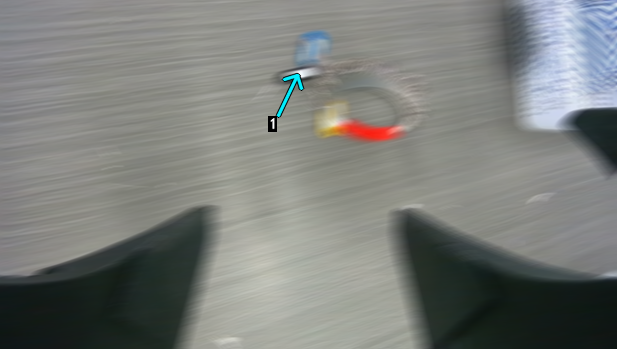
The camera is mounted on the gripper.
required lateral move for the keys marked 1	left
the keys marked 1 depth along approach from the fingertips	259 mm
